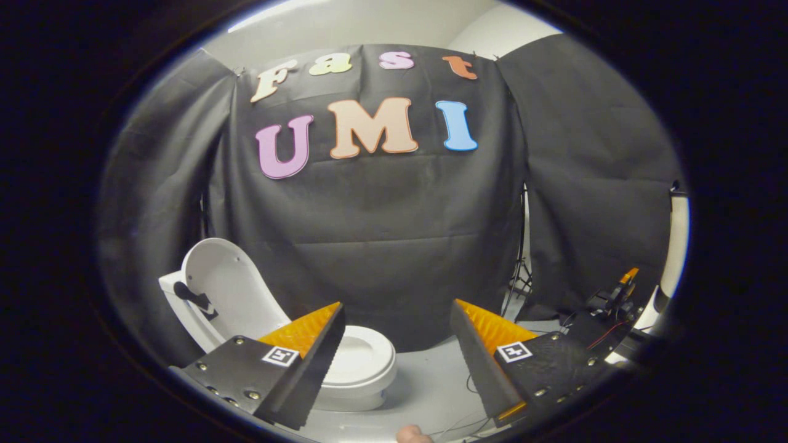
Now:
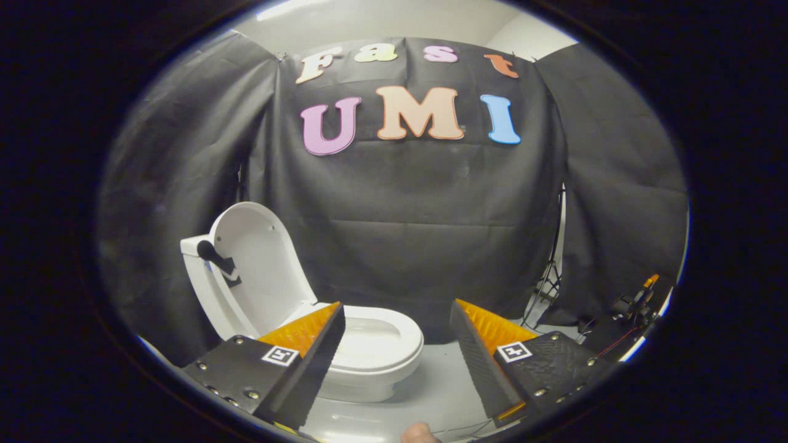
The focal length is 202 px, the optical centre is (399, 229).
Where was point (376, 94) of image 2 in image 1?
[328, 110]
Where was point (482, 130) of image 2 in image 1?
[437, 139]
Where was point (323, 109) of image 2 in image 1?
[276, 129]
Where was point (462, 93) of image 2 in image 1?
[416, 102]
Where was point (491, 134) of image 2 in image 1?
[447, 142]
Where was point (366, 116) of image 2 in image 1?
[320, 134]
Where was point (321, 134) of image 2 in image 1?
[276, 156]
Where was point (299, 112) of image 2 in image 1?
[254, 134]
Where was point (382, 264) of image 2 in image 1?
[349, 283]
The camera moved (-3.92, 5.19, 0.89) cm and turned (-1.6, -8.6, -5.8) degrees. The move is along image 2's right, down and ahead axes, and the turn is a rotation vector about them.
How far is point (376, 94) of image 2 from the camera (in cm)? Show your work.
Same point in image 1: (328, 110)
Lens distortion: too large to triangulate
Estimated depth ≈ 70.6 cm
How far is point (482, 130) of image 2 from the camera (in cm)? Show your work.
Same point in image 1: (437, 139)
Lens distortion: too large to triangulate
Estimated depth ≈ 71.2 cm
